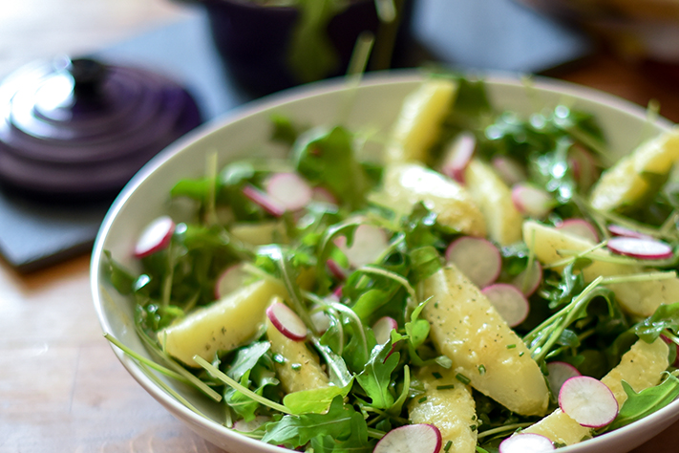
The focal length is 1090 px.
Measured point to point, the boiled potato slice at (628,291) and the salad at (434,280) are 0.077 m apart.
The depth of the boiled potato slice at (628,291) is 0.431 m.
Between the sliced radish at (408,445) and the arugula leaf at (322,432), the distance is 0.030 m.
